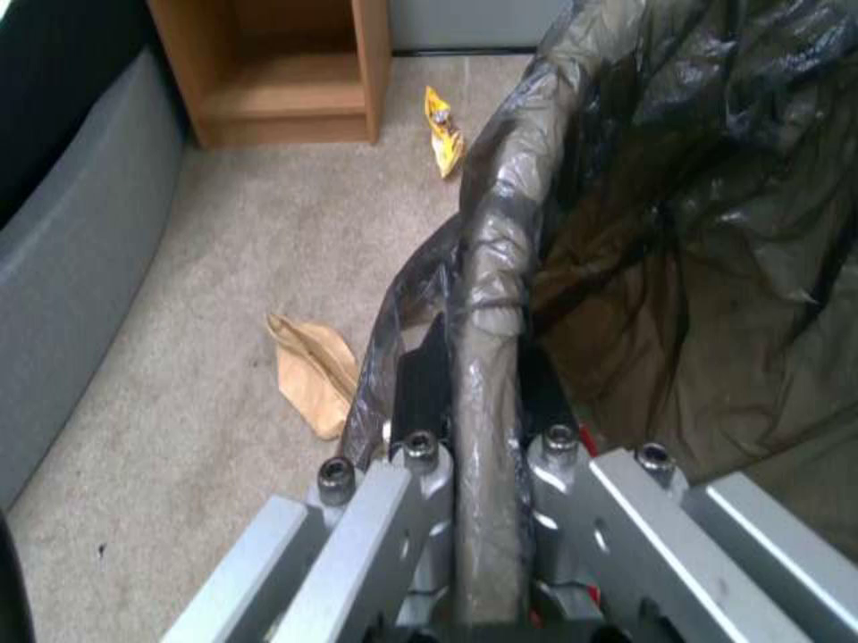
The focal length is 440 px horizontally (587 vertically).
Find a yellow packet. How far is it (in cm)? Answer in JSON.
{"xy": [448, 141], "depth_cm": 87.1}
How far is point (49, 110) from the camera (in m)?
0.612
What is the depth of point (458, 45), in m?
1.125
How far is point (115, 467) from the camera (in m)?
0.583
